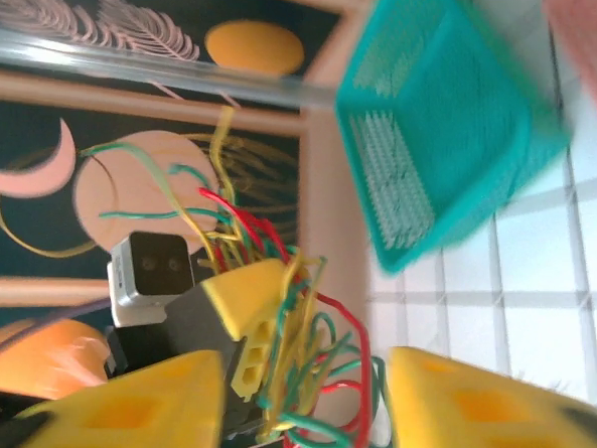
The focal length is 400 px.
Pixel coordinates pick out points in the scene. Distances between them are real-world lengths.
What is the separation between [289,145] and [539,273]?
54.9cm

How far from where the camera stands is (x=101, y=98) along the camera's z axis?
0.72 metres

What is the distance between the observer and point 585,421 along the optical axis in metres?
0.06

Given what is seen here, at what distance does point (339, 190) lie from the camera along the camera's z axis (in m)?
0.85

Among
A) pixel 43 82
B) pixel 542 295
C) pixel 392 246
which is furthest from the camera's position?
pixel 43 82

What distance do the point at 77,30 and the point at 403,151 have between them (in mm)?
585

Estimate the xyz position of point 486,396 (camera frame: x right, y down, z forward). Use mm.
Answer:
(33, 31, 70)

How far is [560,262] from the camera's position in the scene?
0.39 m

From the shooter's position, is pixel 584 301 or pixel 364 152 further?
pixel 364 152

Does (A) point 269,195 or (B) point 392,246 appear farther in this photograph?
(A) point 269,195

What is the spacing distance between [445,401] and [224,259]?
162 mm

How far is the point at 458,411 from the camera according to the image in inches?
2.49

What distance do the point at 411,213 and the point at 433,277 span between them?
0.316ft

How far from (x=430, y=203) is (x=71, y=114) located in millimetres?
632

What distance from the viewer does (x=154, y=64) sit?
0.74 metres

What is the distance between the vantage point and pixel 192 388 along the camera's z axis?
7.6cm

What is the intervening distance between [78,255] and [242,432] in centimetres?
60.1

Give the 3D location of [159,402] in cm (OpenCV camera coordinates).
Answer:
(-2.4, 3.0, 6.7)

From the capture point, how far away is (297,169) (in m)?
0.83

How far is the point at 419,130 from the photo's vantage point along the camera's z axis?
2.010ft

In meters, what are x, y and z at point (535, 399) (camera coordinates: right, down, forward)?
(0.039, 0.029, 0.066)

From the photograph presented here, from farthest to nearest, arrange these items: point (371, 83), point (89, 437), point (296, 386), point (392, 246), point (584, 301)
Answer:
point (371, 83) > point (392, 246) > point (584, 301) > point (296, 386) > point (89, 437)

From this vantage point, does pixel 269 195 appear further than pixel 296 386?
Yes
